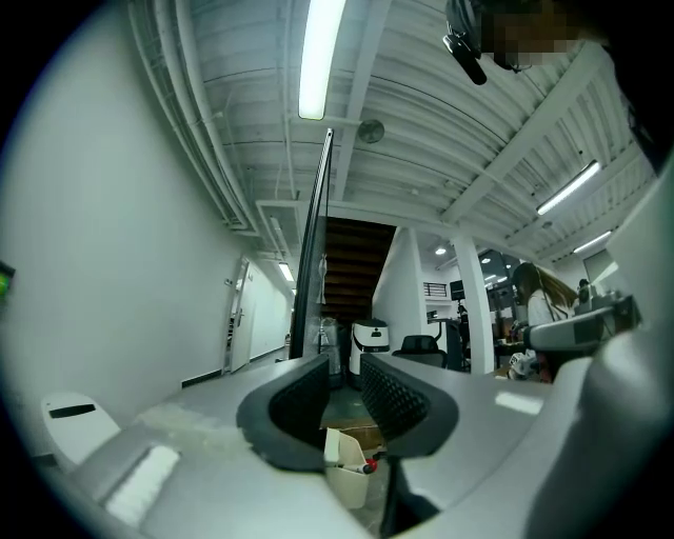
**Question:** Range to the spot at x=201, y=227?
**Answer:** About 1.67m.

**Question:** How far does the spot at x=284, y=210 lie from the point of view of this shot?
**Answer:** About 2.16m.

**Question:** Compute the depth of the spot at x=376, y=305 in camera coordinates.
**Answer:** About 3.05m.

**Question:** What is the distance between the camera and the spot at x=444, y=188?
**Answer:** About 1.74m.

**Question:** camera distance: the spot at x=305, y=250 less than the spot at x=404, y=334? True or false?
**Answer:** True.

